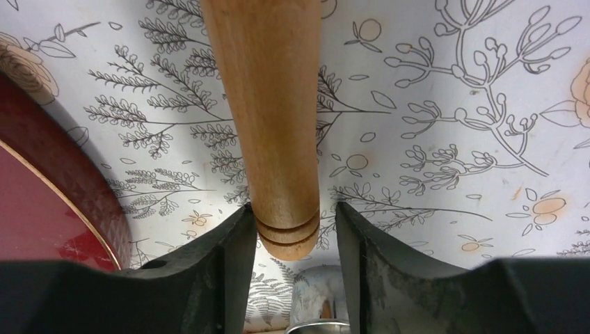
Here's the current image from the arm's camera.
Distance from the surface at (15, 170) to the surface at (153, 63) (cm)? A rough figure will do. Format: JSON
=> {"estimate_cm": 10}
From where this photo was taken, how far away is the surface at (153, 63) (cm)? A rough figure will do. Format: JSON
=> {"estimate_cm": 11}
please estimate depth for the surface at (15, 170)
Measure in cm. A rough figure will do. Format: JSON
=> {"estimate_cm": 15}
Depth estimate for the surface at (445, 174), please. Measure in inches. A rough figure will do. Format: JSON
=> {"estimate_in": 5}
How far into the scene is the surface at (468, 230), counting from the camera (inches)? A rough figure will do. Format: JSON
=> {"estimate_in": 6}
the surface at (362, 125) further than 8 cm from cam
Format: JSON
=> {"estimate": true}
